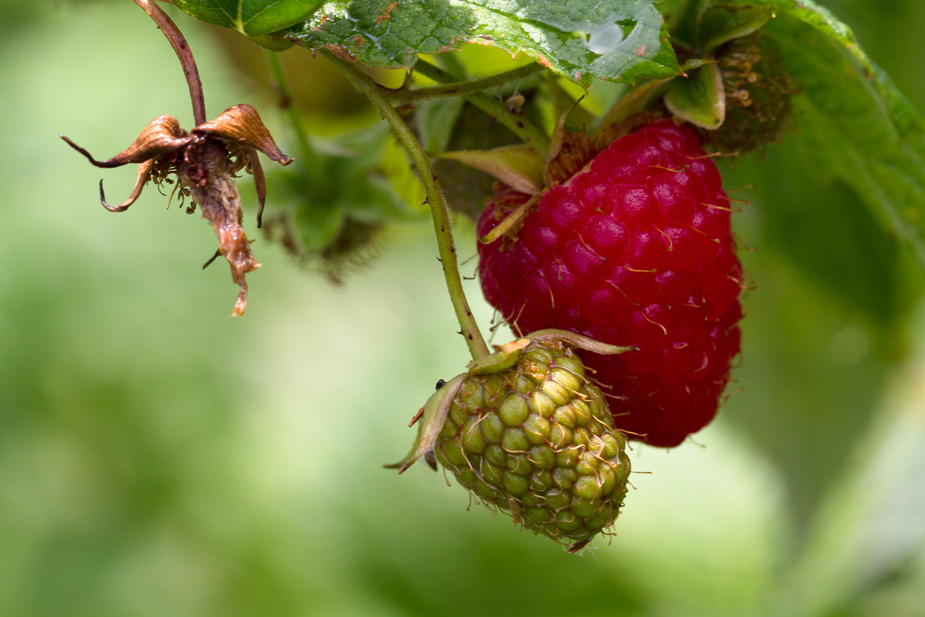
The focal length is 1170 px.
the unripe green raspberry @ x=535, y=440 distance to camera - 8 cm
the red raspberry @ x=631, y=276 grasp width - 2 cm
